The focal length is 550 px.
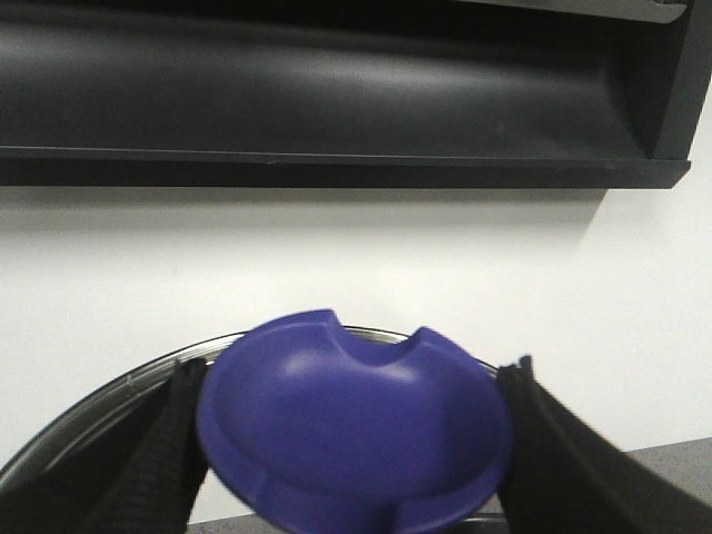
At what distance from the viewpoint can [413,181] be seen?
0.364 m

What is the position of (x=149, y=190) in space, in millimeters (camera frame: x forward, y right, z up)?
(377, -142, 37)

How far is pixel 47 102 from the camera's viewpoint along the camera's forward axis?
30.6cm

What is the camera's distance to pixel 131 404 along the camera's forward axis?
0.088 metres

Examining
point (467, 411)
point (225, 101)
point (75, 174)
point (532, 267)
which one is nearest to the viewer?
point (467, 411)

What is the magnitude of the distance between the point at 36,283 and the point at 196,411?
32.4 cm

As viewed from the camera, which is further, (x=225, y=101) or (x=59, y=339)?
(x=59, y=339)

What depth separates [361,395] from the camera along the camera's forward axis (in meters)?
0.112

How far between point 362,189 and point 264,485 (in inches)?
13.67

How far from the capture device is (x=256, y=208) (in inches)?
15.86

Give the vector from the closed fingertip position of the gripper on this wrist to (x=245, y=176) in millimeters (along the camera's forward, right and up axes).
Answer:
(212, -66, 74)

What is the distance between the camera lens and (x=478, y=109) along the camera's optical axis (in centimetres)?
38.8

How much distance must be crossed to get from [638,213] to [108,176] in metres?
0.443

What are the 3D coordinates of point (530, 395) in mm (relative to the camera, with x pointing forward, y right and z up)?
(103, 32, -28)

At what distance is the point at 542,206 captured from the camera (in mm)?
476

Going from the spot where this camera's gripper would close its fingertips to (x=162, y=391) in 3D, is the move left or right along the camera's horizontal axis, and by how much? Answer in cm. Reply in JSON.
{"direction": "left", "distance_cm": 3.3}

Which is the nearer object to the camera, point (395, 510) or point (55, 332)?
point (395, 510)

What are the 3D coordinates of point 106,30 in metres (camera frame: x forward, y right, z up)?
(0.323, -0.146, 0.125)

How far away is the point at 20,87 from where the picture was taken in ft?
0.997

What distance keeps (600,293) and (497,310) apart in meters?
0.108

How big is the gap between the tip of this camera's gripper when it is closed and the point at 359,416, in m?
0.008

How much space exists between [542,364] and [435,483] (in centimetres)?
46.0

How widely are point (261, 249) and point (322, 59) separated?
0.472ft

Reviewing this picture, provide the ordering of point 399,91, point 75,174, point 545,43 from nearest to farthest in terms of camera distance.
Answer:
point 75,174, point 399,91, point 545,43

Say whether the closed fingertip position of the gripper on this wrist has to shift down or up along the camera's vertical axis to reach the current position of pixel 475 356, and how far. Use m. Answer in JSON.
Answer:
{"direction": "down", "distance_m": 0.068}

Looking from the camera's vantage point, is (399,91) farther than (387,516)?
Yes

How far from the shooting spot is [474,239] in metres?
0.464
